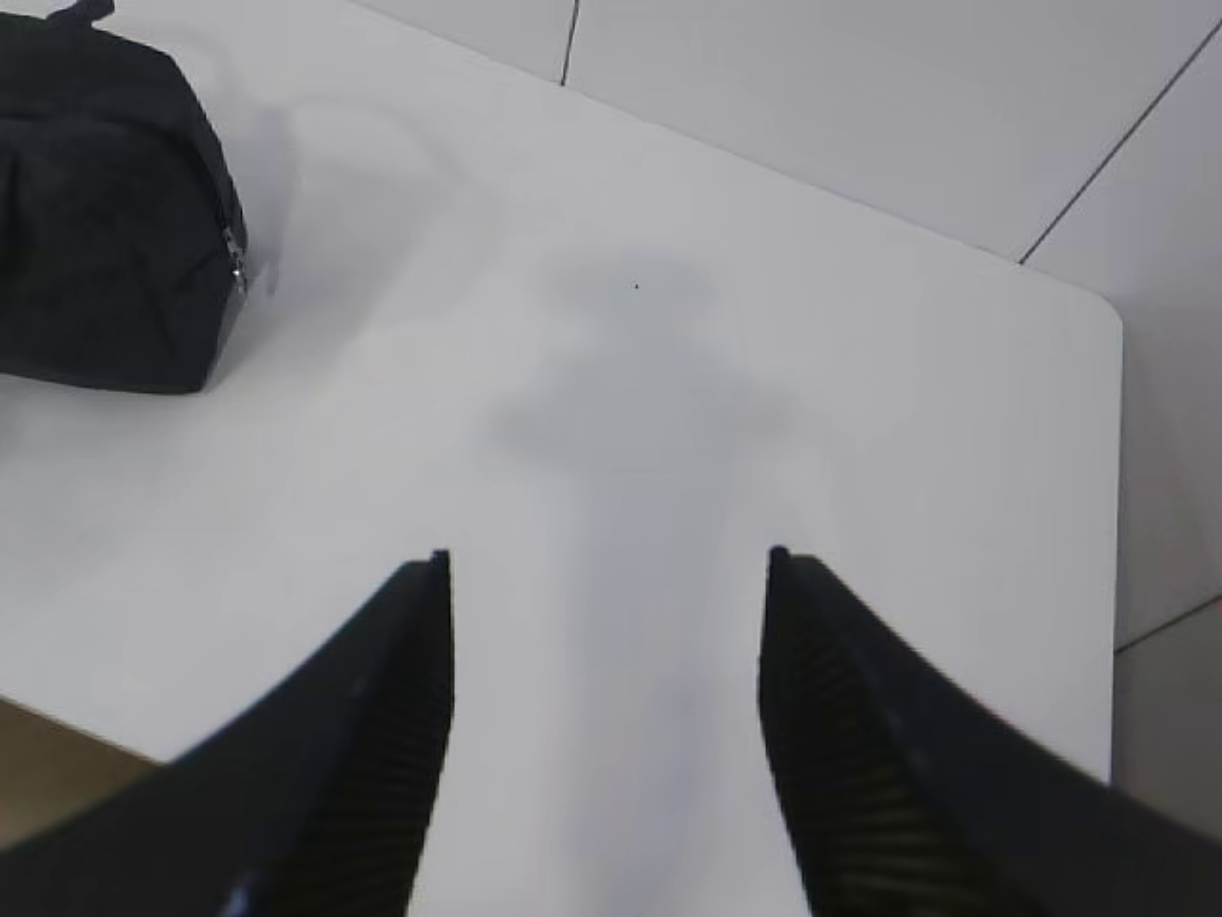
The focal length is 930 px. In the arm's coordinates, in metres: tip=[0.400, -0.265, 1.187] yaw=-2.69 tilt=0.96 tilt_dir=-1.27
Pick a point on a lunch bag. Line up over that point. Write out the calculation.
Lunch bag: at (105, 213)
Going straight down, the gripper lands at: (430, 875)
Offset right in the picture ≈ -0.187 m
Offset up in the picture ≈ 0.291 m
Picture right, in the arm's axes = (cos(yaw), sin(yaw)) = (cos(-2.69), sin(-2.69)) = (-0.900, -0.436)
Picture up, in the arm's axes = (-sin(yaw), cos(yaw)) = (0.436, -0.900)
Move = offset right × picture right + offset up × picture up = -0.187 × (-0.900, -0.436) + 0.291 × (0.436, -0.900) = (0.295, -0.180) m
Target = tip + move = (0.400, -0.265) + (0.295, -0.180) = (0.695, -0.445) m
Distance to move = √(0.295² + (-0.180)²) = 0.346 m
Already lined up (within 0.02 m)? 0.346 ≥ 0.02, so no
